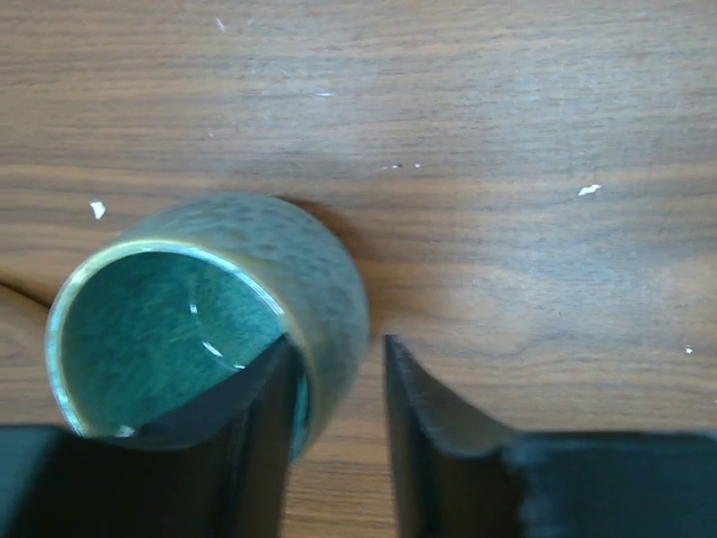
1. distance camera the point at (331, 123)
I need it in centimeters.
I'd estimate 19 cm.
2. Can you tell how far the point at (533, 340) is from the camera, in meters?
About 0.21 m.
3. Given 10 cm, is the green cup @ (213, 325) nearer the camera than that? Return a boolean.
False
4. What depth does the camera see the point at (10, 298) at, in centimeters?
23 cm.
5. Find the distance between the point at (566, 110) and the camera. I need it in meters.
I'd estimate 0.18 m.
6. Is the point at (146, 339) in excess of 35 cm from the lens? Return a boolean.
False
